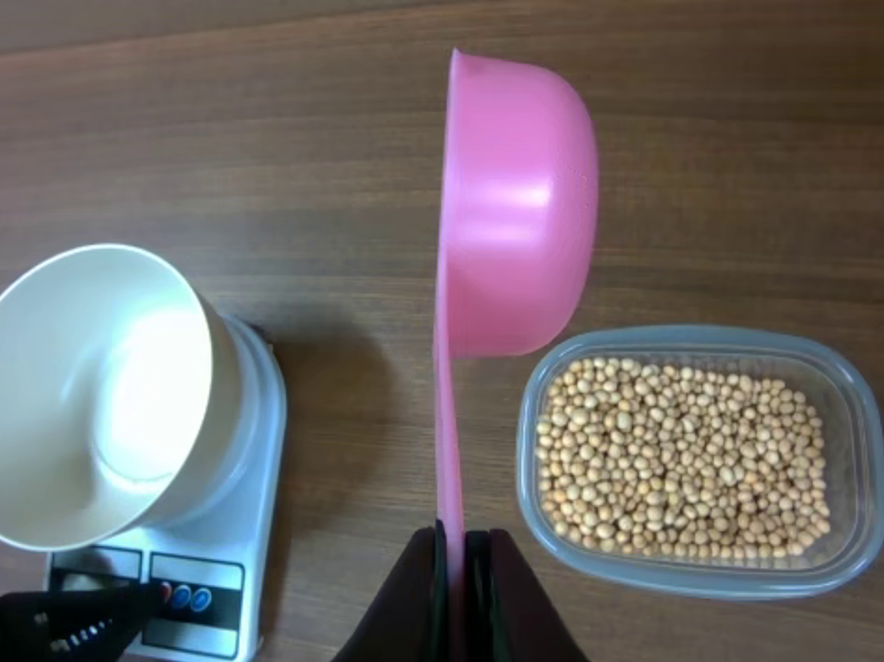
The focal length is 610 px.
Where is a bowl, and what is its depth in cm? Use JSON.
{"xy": [759, 354], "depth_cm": 28.8}
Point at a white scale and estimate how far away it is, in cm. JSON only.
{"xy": [199, 554], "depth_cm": 36.8}
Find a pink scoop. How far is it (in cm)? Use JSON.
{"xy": [518, 174], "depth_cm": 11.5}
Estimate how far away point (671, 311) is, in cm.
36.9
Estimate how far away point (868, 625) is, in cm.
30.4
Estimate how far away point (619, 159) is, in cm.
40.5
